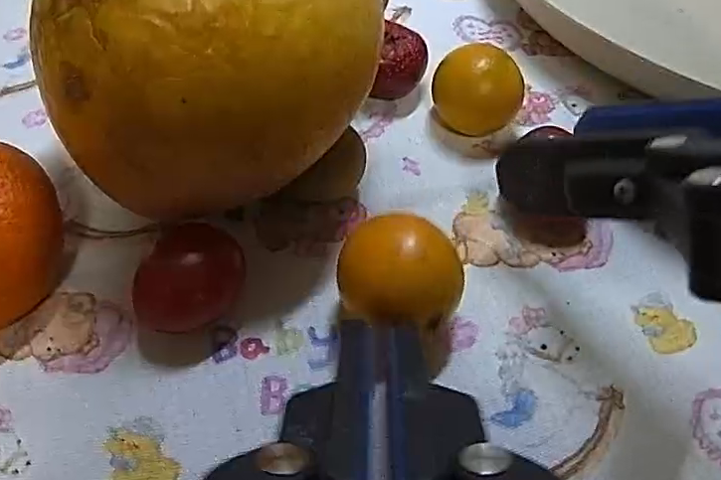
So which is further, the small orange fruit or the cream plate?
cream plate
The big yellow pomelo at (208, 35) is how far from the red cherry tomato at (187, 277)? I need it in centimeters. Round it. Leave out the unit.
5
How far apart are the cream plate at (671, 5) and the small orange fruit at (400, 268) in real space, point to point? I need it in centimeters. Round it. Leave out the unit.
21
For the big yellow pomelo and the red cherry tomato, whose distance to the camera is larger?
red cherry tomato
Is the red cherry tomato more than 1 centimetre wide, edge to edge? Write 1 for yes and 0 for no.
1
